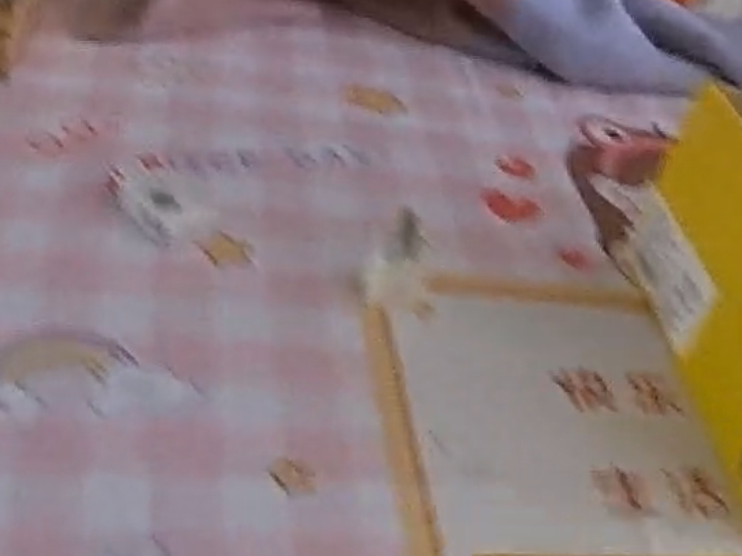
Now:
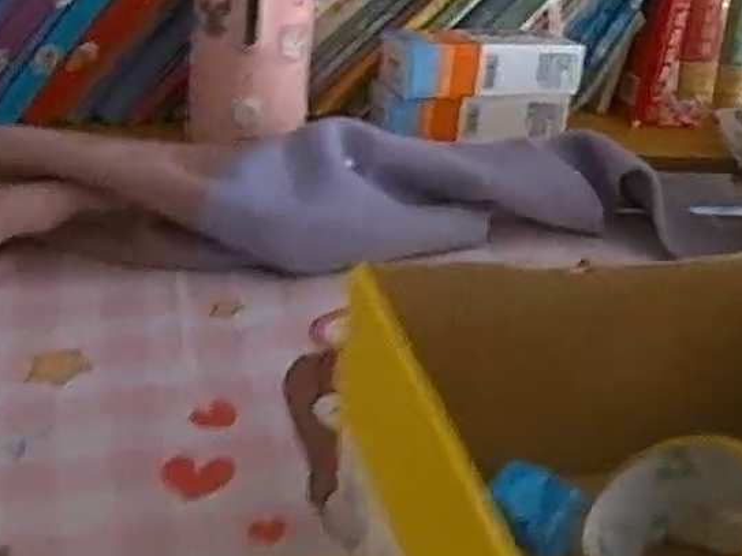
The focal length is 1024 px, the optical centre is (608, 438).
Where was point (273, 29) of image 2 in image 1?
out of view
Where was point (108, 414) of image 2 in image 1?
[431, 147]
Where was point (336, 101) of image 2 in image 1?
out of view
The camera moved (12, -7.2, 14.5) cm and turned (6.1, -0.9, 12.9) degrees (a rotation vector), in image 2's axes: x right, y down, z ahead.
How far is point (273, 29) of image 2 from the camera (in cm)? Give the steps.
Match in image 1: out of view, so can't triangulate
Depth ≈ 60.4 cm
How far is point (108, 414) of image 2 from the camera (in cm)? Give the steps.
Match in image 1: (431, 147)
Lens distortion: too large to triangulate
Depth ≈ 45.9 cm
